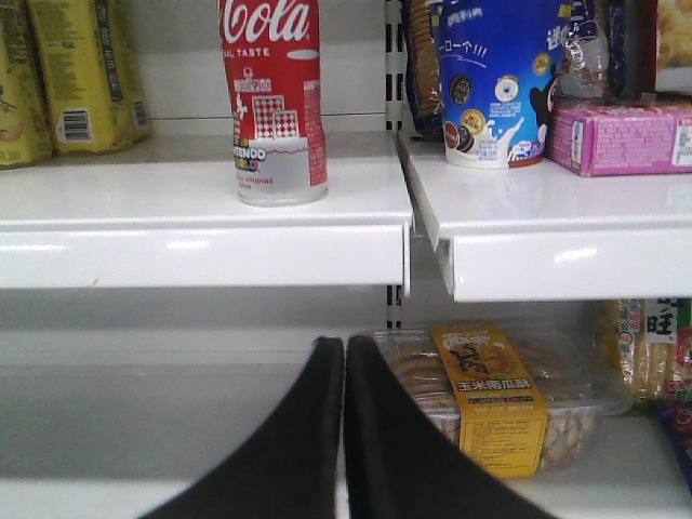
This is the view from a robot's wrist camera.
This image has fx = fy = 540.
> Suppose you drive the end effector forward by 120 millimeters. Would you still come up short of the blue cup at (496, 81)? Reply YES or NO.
YES
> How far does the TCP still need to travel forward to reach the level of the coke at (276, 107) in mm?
182 millimeters
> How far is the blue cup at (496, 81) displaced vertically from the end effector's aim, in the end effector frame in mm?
up by 42 millimeters
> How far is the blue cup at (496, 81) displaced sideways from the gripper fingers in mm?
right by 97 millimeters
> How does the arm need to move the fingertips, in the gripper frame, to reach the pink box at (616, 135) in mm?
right by 158 millimeters, up by 15 millimeters, forward by 209 millimeters
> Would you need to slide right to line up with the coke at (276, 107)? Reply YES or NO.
NO
